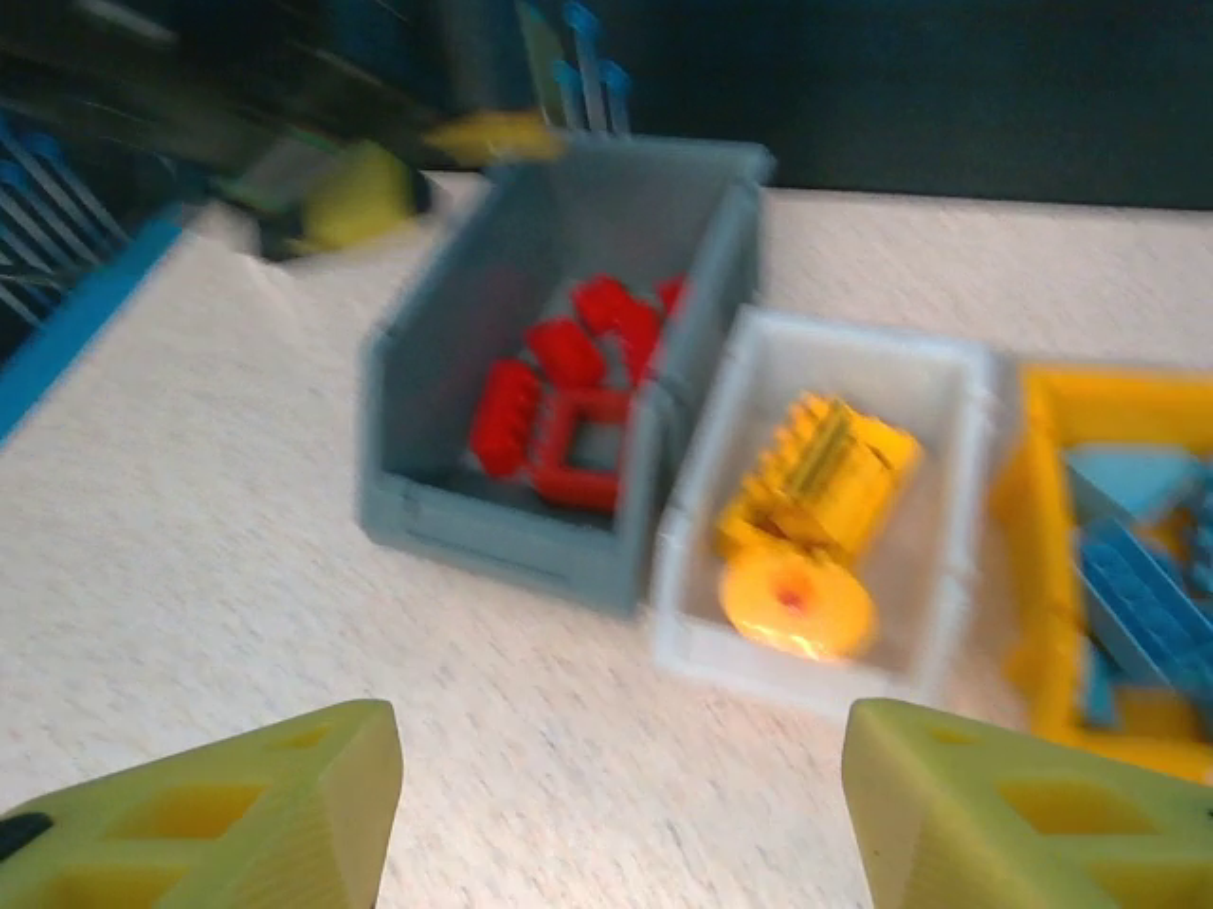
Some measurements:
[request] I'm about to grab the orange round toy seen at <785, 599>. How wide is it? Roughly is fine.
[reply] 42 millimeters.
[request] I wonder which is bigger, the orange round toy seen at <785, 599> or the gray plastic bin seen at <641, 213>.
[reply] The gray plastic bin.
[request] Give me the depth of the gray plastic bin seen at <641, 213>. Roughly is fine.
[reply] 454 millimeters.
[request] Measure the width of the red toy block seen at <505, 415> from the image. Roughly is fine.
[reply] 33 millimeters.
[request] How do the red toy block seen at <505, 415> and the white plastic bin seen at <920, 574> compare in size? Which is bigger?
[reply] The white plastic bin.
